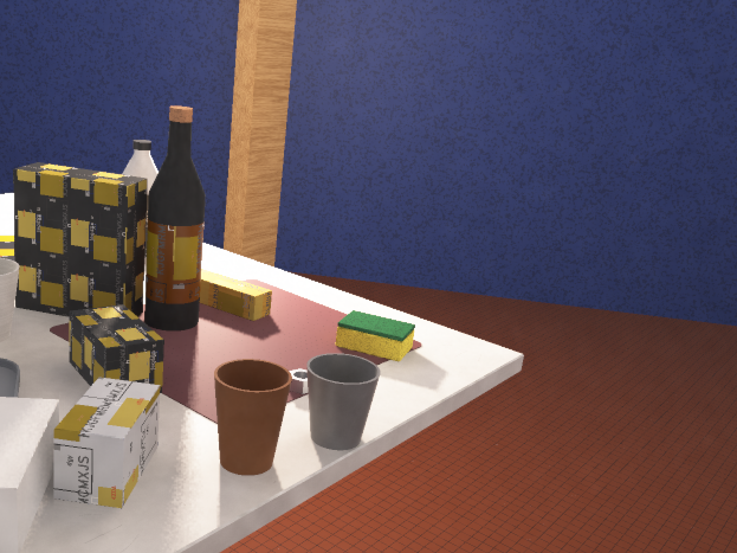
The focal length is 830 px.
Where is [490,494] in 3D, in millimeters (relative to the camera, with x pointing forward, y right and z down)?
(2149, 312, 560)

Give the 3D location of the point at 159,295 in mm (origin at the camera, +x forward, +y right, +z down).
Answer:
(1123, -286, 26)

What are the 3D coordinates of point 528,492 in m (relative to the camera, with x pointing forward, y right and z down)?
(2.184, 0.415, 0.561)

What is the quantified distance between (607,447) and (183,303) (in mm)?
1719

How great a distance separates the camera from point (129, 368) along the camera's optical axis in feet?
3.022

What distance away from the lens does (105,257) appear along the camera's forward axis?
43.51 inches

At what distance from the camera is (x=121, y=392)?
796 mm

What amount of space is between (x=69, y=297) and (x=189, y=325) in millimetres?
170

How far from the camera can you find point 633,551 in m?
1.989

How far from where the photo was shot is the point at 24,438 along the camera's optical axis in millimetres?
709

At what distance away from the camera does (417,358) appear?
115.5cm

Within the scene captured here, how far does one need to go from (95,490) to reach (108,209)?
461 millimetres

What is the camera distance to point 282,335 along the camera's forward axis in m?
1.170

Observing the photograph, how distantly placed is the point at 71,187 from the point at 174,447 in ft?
1.388

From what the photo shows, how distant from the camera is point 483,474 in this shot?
2242 millimetres

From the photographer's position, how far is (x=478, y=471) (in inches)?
88.60
